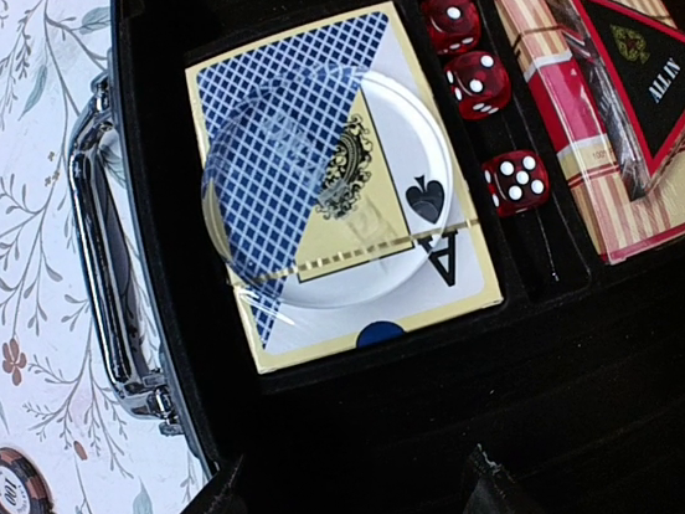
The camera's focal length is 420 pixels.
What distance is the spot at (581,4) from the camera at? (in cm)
9.2 cm
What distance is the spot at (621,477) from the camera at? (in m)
0.106 m
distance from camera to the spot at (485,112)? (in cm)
10.7 cm
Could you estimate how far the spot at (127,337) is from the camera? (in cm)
13.0 cm
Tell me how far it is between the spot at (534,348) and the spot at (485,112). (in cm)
6.8 cm
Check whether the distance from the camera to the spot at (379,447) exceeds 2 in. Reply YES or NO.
YES
